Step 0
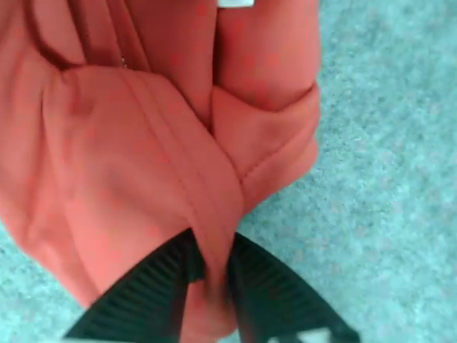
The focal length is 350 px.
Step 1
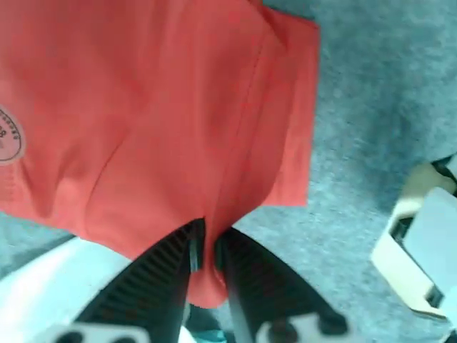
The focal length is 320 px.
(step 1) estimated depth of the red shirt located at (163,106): 180 mm
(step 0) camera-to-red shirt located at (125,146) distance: 139 mm
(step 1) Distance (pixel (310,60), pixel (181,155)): 88 mm
